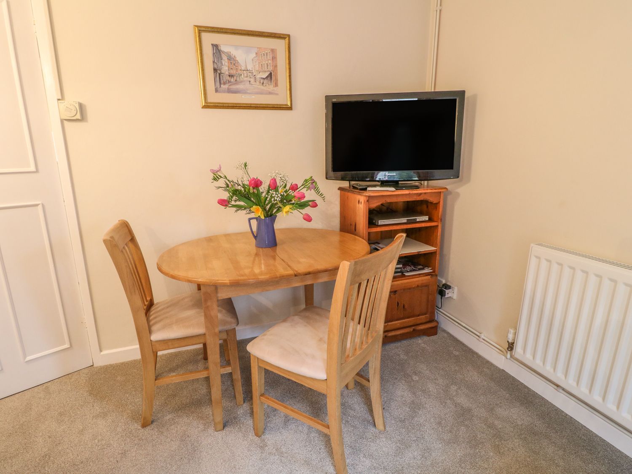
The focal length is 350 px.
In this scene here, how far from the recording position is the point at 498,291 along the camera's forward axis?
2.07 meters

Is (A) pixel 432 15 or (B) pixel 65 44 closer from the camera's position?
(B) pixel 65 44

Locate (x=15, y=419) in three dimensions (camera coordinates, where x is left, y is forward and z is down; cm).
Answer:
(147, 170, 89)

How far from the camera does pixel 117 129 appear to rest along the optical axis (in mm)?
1893

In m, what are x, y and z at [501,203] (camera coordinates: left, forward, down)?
(-1.07, 2.01, -0.19)

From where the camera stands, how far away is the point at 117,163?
1928 millimetres

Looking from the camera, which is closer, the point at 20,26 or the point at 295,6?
the point at 20,26

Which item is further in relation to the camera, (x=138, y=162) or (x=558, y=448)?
(x=138, y=162)

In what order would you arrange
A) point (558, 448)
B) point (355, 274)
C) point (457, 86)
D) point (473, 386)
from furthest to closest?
point (457, 86) → point (473, 386) → point (558, 448) → point (355, 274)

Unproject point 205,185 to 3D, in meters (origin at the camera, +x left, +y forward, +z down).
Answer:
(0.67, 2.12, -0.31)

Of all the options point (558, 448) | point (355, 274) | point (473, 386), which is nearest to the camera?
point (355, 274)

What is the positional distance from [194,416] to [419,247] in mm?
1637

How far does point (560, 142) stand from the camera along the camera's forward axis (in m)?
1.66

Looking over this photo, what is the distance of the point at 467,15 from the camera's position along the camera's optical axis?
2111mm

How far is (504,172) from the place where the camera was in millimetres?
1960

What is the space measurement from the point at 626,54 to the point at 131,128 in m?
2.31

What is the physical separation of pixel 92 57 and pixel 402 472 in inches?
95.0

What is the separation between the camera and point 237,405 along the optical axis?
5.83 ft

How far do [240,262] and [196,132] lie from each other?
917 millimetres

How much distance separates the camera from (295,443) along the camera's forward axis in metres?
1.54

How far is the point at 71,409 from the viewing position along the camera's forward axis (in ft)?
5.79

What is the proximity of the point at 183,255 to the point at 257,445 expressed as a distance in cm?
93

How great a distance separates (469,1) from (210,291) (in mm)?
2221
